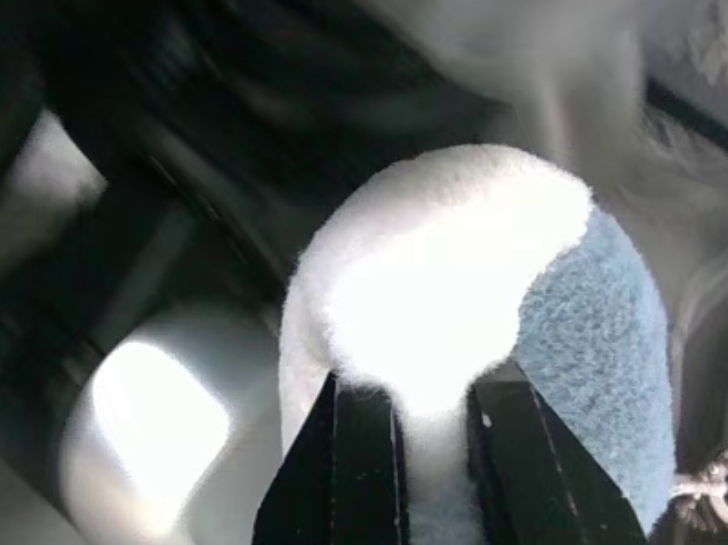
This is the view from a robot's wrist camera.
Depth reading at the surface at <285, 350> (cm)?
10.9 centimetres
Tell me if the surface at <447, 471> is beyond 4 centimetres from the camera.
yes
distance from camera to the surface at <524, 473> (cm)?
7.5 centimetres
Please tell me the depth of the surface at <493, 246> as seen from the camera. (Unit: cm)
9.7 centimetres
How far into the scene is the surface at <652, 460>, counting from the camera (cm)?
11.0 centimetres
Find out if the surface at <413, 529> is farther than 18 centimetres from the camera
no
